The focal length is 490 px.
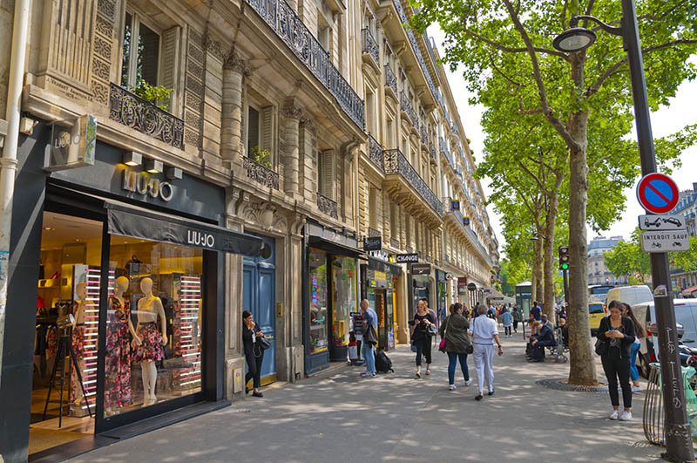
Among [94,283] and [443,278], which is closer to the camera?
[94,283]

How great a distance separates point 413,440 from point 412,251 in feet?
56.9

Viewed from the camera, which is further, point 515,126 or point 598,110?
point 515,126

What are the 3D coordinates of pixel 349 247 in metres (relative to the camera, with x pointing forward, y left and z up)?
(13.60, -0.04, -0.43)

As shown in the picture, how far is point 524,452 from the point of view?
5602 mm

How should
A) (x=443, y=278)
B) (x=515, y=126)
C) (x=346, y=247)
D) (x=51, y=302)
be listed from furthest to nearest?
(x=443, y=278) → (x=515, y=126) → (x=346, y=247) → (x=51, y=302)

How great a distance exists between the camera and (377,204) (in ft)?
62.3

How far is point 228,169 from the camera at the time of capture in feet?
29.6

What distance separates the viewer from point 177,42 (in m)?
8.19

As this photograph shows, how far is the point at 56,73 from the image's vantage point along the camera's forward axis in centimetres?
573

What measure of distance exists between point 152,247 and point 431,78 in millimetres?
25969

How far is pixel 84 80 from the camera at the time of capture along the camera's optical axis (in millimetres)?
6195

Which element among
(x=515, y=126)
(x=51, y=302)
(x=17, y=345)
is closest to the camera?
(x=17, y=345)

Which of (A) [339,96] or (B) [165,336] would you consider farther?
(A) [339,96]

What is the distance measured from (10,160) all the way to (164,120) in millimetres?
2895

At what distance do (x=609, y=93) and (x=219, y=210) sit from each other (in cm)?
1044

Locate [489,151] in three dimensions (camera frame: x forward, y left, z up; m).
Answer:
(21.80, -6.22, 3.54)

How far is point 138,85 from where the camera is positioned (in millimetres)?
7531

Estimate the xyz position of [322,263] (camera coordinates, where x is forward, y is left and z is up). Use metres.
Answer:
(13.24, 0.69, -0.87)

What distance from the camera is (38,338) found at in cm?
940

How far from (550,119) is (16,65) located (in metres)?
9.11

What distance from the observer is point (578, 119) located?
424 inches

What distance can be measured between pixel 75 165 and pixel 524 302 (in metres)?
39.5
